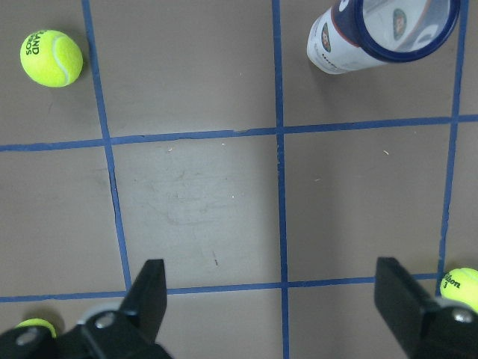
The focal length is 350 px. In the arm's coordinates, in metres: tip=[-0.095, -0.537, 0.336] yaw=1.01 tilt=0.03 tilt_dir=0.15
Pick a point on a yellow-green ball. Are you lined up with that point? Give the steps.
Yellow-green ball: pixel (50, 56)
Going straight down, the gripper lands at: (253, 150)
Gap right in the image ~ -0.234 m
Gap up in the image ~ 0.122 m
Image right, in the arm's axes = (cos(yaw), sin(yaw)) = (cos(1.01), sin(1.01)) = (0.532, 0.847)
Image up, in the arm's axes = (-sin(yaw), cos(yaw)) = (-0.847, 0.532)
Move = gap right * image right + gap up * image up = -0.234 * (0.532, 0.847) + 0.122 * (-0.847, 0.532) = (-0.228, -0.133) m
Goal = tip + move = (-0.095, -0.537) + (-0.228, -0.133) = (-0.323, -0.670) m
Length of the move = sqrt((-0.228)**2 + (-0.133)**2) = 0.264 m
Lined up (within 0.02 m)? 0.264 >= 0.02, so no
